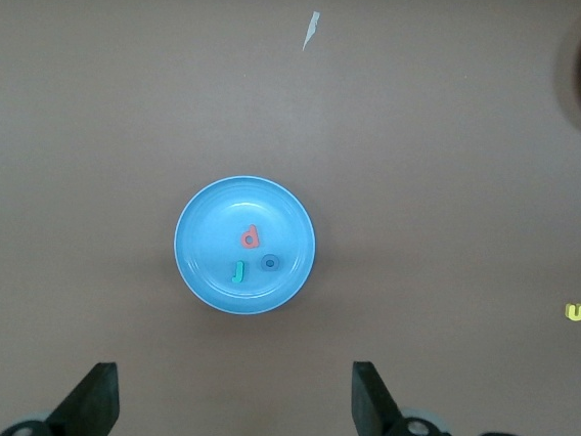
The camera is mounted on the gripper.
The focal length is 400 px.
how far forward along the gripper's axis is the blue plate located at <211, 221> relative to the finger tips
Approximately 16.3 inches.

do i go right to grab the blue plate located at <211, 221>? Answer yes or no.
No.

